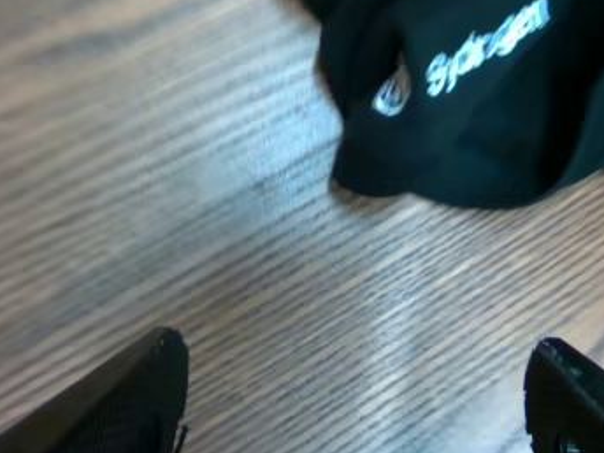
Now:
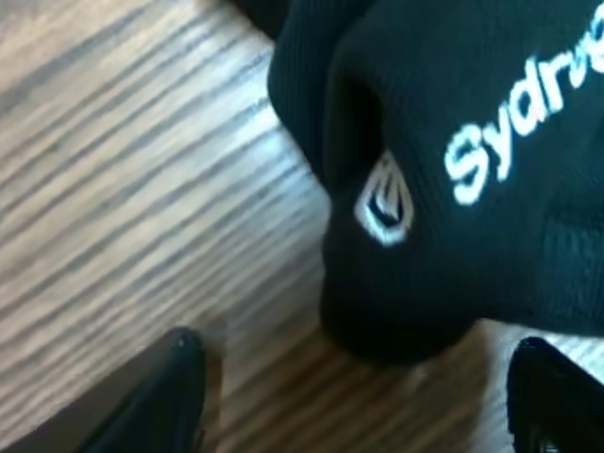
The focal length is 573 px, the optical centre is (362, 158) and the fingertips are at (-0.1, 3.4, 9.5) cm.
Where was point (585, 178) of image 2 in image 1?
[488, 124]
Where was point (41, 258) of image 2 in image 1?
[151, 129]
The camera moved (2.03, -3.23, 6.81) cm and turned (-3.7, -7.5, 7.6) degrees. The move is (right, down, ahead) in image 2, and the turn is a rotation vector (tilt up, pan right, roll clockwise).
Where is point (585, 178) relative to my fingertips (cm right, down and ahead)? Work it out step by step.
Match in image 1: (488, 124)
Lens distortion: small
Without the rotation = (488, 124) rotated by (3.7, 7.5, -7.6) degrees = (562, 62)
Parallax in y = 62 - 178 = -116 px
Pixels from centre = 62 - 158 = -96 px
Depth = (focal length * move down - pixels from centre * move ahead) / parallax = (573 * (-3.23) - (-96) * 6.81) / (-116) = (-1850.79 - (-653.76)) / (-116) = -1197.03 / (-116) = 10.3 cm
Right of the camera = (x - centre x) * depth / focal length = (585 - 362) * 10.3 / 573 = 4.0 cm
Down from the camera = (y - centre y) * depth / focal length = (178 - 158) * 10.3 / 573 = 0.4 cm
From the fingertips = (right, down, depth) - fingertips = (4.0, 0.4, 10.3) - (-0.1, 3.4, 9.5) = (4.1, -3.0, 0.8) cm
If I closed now, would that point be between the fingertips? no
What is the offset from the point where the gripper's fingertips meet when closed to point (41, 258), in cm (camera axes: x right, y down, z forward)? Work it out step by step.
Match in image 1: (151, 129)
Lens distortion: small
Without the rotation = (151, 129) rotated by (3.7, 7.5, -7.6) degrees = (228, 116)
Parallax in x = 228 - 41 = 187 px
Pixels from centre = 228 - 362 = -134 px
Depth = (focal length * move right - pixels from centre * move ahead) / parallax = (573 * 2.03 - (-134) * 6.81) / 187 = (1163.19 - (-912.54)) / 187 = 2075.73 / 187 = 11.1 cm
Right of the camera = (x - centre x) * depth / focal length = (41 - 362) * 11.1 / 573 = -6.2 cm
Down from the camera = (y - centre y) * depth / focal length = (258 - 158) * 11.1 / 573 = 1.9 cm
From the fingertips = (right, down, depth) - fingertips = (-6.2, 1.9, 11.1) - (-0.1, 3.4, 9.5) = (-6.1, -1.5, 1.6) cm
If I closed now, would that point be between the fingertips? no
